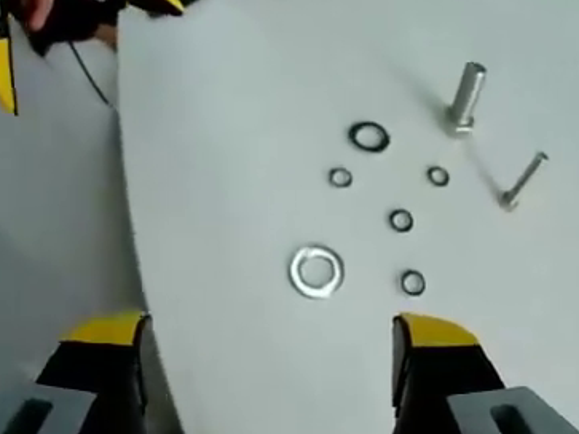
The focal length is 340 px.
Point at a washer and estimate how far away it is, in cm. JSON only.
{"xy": [310, 252], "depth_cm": 21.3}
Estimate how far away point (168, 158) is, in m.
0.279
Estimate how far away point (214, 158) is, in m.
0.272
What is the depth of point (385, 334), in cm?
17.3
